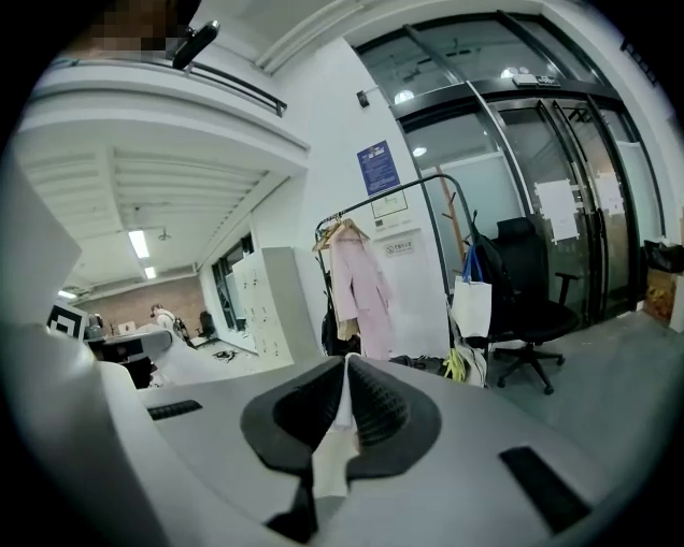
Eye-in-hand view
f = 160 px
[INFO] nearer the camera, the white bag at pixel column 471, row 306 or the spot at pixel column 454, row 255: white bag at pixel column 471, row 306
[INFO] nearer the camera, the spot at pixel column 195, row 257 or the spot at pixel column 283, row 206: spot at pixel column 283, row 206
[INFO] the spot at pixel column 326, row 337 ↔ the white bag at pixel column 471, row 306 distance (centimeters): 108
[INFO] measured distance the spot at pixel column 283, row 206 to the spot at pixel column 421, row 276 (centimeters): 185
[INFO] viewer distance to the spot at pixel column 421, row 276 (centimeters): 129
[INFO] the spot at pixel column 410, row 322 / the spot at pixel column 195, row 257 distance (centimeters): 620
